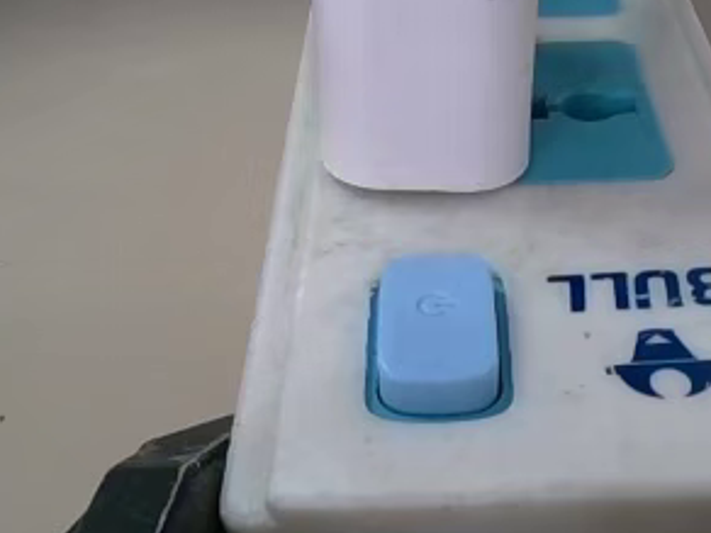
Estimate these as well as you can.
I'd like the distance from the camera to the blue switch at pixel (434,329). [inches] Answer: It's about 3.3 in away.
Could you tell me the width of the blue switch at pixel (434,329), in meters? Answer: Approximately 0.011 m.
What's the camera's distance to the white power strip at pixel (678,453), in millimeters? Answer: 78 mm.
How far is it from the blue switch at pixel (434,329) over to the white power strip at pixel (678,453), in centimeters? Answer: About 2.3 cm.
